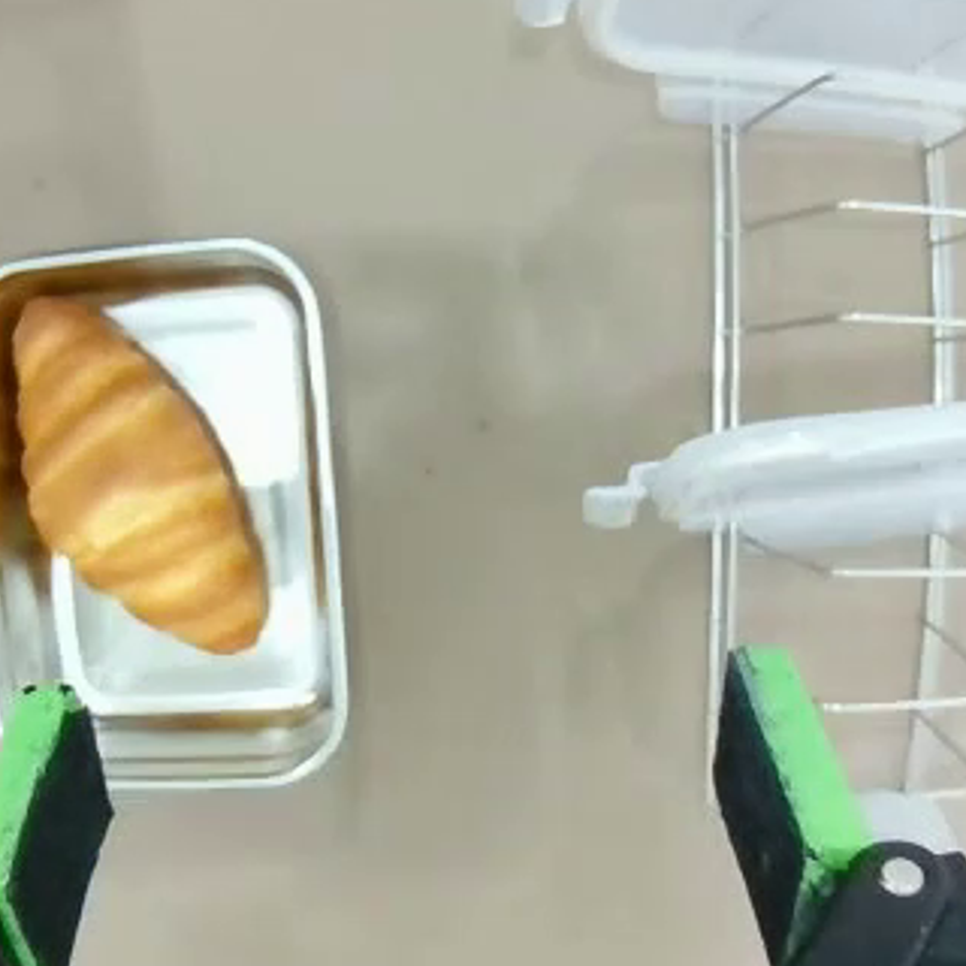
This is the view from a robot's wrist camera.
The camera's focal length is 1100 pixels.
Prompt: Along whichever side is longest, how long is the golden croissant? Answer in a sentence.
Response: It's about 13.6 centimeters long.

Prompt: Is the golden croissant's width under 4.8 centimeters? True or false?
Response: False.

